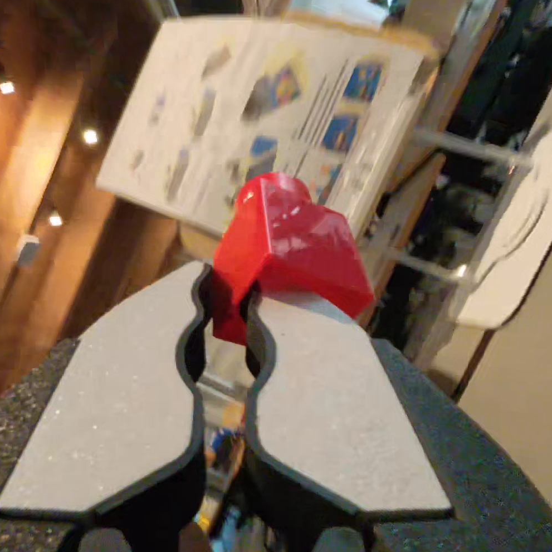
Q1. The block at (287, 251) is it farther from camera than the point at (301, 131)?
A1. no

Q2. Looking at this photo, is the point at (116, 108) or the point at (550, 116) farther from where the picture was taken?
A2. the point at (116, 108)

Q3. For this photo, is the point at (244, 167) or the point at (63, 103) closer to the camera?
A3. the point at (244, 167)

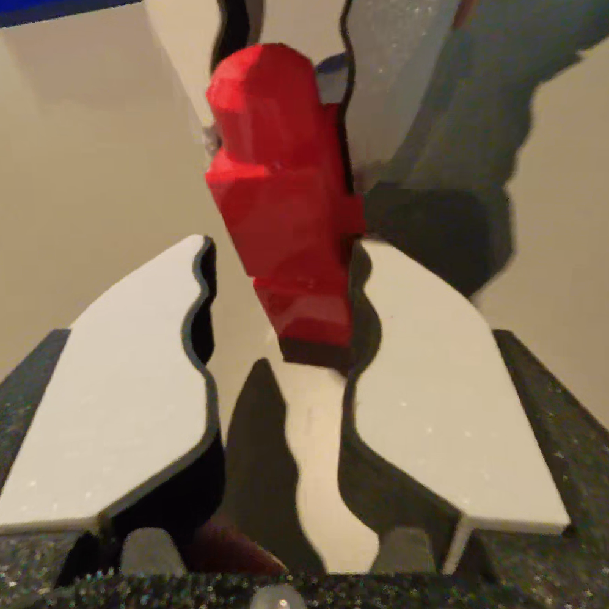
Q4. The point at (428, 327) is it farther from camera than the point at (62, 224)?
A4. no

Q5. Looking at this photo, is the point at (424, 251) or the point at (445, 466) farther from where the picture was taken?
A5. the point at (424, 251)

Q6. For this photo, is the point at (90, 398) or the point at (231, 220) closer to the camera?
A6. the point at (90, 398)

